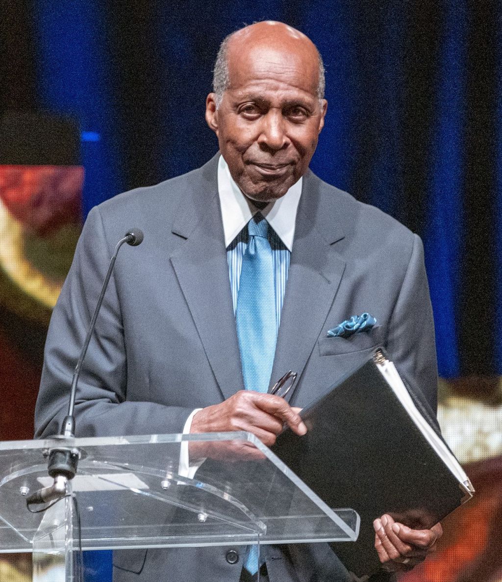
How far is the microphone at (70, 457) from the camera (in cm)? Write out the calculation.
Edges: (141, 231), (42, 509)
Real size across the line of sight ≈ 37.2 cm
Size in pixels = √((141 - 42)² + (509 - 231)²) = 295 px
Focal length ≈ 5830 px
Depth = focal length · real size / size in pixels = 5830 · 37.2 / 295 = 735.2 cm
